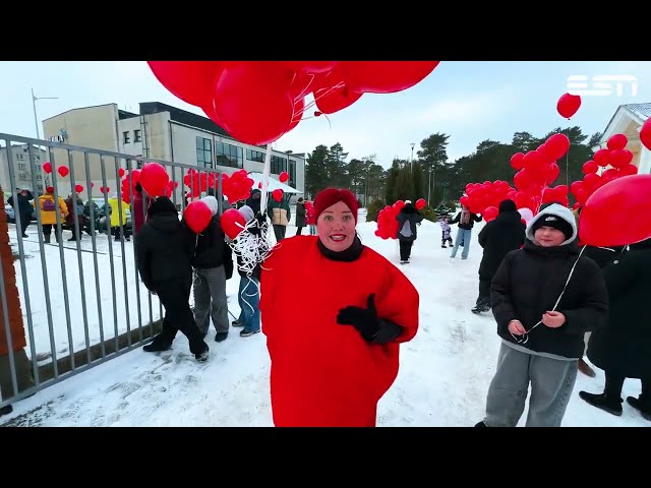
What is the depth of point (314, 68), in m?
1.20
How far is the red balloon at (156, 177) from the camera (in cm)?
302.1
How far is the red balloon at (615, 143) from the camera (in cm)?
544.9
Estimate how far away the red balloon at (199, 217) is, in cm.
309.0
